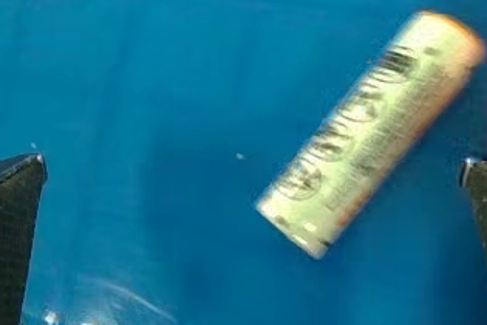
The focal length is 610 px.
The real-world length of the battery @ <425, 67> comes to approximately 0.051m.
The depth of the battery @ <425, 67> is 0.112m.
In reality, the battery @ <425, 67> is 0.015m wide.
